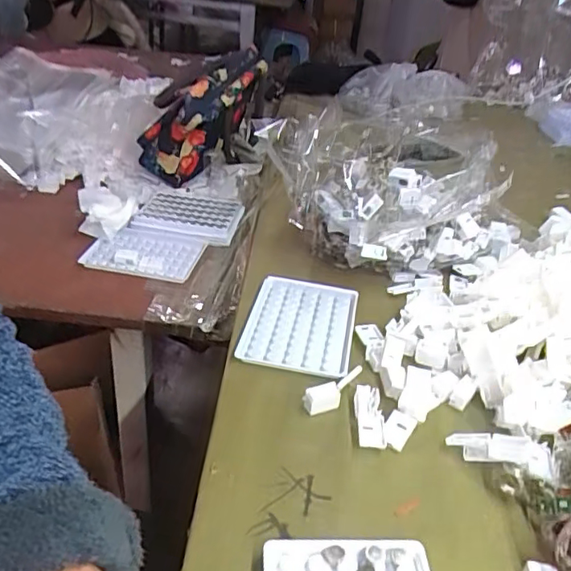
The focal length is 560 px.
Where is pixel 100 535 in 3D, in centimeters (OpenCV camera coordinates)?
(-7.7, 10.4, 23.5)

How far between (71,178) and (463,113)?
72.4cm

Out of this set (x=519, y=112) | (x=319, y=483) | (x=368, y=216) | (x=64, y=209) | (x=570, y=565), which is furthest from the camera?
(x=519, y=112)

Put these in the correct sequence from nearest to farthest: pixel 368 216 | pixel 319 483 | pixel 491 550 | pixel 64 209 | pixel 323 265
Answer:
pixel 491 550 < pixel 319 483 < pixel 368 216 < pixel 323 265 < pixel 64 209

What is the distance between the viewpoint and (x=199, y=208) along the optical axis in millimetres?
765

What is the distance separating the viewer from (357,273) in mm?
595

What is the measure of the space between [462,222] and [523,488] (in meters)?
0.281

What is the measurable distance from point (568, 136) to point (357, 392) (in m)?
0.792

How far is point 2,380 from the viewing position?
0.320 metres

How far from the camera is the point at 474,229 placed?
0.580m

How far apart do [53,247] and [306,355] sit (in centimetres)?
32.0

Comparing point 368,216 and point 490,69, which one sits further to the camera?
point 490,69

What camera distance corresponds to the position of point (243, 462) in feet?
1.264

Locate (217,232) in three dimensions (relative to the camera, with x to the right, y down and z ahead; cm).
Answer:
(-8.4, -6.6, 69.7)

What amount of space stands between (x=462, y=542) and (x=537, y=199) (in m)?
0.591

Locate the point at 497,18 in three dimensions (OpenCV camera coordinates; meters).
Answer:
(0.407, -0.513, 1.082)

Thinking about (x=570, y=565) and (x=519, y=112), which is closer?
(x=570, y=565)

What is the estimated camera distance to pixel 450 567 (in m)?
0.330

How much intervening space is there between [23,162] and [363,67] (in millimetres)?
632

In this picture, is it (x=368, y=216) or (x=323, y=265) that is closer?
(x=368, y=216)

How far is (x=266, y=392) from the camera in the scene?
439 mm

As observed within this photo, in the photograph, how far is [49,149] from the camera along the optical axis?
840 millimetres

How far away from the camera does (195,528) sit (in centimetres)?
34.2
